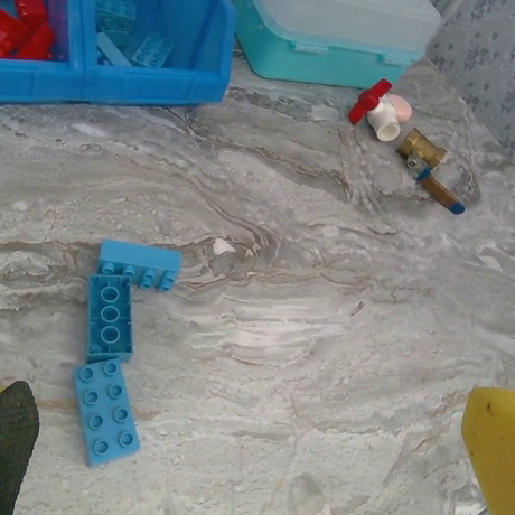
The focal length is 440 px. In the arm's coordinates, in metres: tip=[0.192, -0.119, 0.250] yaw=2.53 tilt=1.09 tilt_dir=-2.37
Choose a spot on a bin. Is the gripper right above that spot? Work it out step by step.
Bin: at (45, 84)
Spot straight below the gripper: (117, 506)
Error right in the image ≈ -0.121 m
Error up in the image ≈ 0.323 m
Image right, in the arm's axes = (cos(yaw), sin(yaw)) = (cos(2.53), sin(2.53)) = (-0.819, 0.574)
Image up, in the arm's axes = (-sin(yaw), cos(yaw)) = (-0.574, -0.819)
Move = error right × image right + error up × image up = -0.121 × (-0.819, 0.574) + 0.323 × (-0.574, -0.819) = (-0.086, -0.334) m
New position = tip + move = (0.192, -0.119) + (-0.086, -0.334) = (0.106, -0.453) m
Distance to move = √((-0.086)² + (-0.334)²) = 0.345 m
Lined up (within 0.02 m)? 0.345 ≥ 0.02, so no
